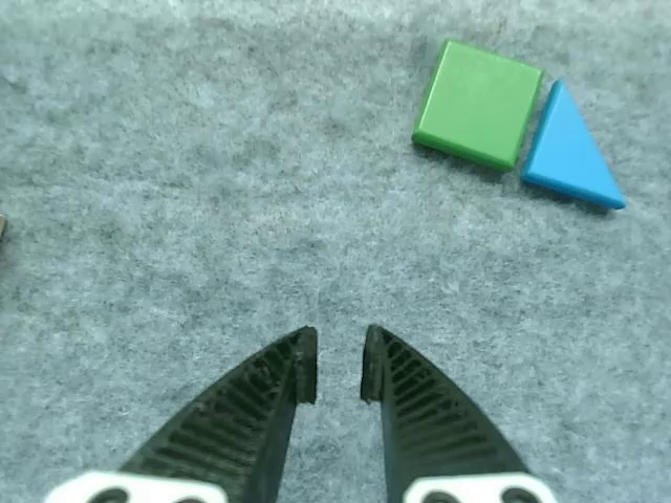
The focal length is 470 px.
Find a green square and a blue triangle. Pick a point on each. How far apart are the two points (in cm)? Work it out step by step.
Green square: pixel (480, 96), depth ≈ 16.0 cm
Blue triangle: pixel (567, 162), depth ≈ 16.1 cm
Offset in the image plane ≈ 3.7 cm
Depth offset = 16.1 - 16.0 = 0.1 cm
Total distance = sqrt(offset in the image plane^2 + depth offset^2) = sqrt(3.7^2 + 0.1^2) = 3.7 cm
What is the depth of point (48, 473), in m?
0.158
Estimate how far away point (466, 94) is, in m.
0.160
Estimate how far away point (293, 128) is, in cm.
16.8
